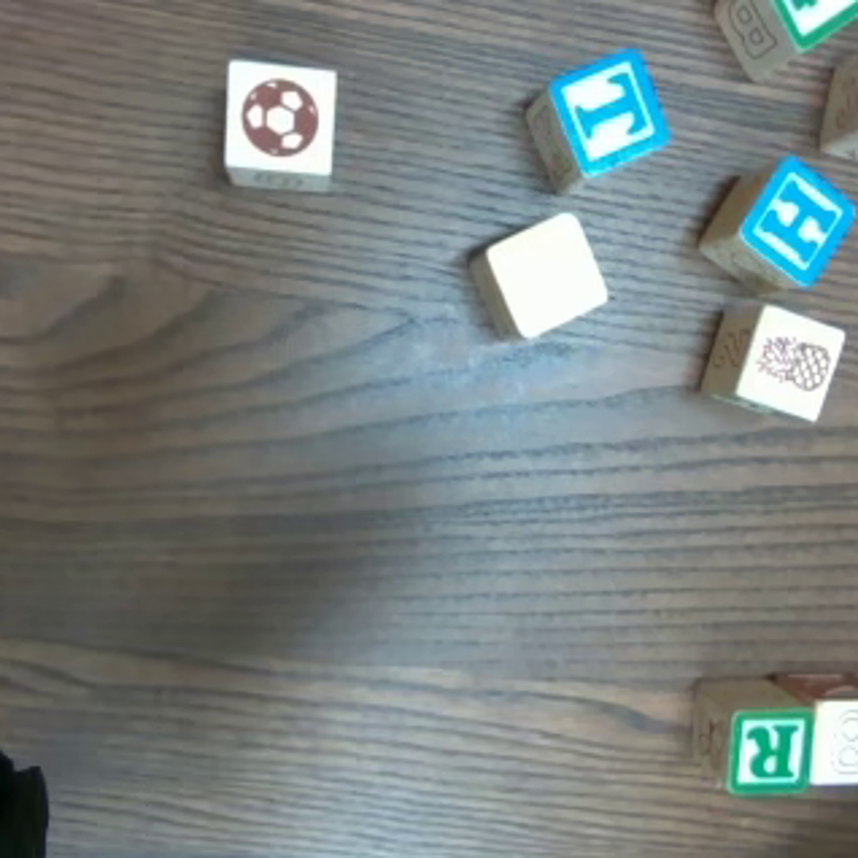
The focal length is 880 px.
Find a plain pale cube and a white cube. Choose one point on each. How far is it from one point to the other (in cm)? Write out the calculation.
Plain pale cube: pixel (535, 271), depth: about 26.4 cm
White cube: pixel (276, 95), depth: about 24.8 cm
Gap across the image: about 8.8 cm
Depth gap = 26.4 - 24.8 = 1.6 cm
Distance = sqrt(gap across the image^2 + depth gap^2) = sqrt(8.8^2 + 1.6^2) = 8.9 cm
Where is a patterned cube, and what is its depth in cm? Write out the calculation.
Position in the image: (594, 117)
Edges: (575, 71), (616, 165)
Size in pixels = sqrt((616 - 575)^2 + (165 - 71)^2) = 103 px
Actual size: about 3.0 cm
Depth = focal length * actual size / size in pixels = 880 * 3.0 / 103 = 25.6 cm
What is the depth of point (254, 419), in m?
0.289
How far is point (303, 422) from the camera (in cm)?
29.1
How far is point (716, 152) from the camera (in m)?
0.299
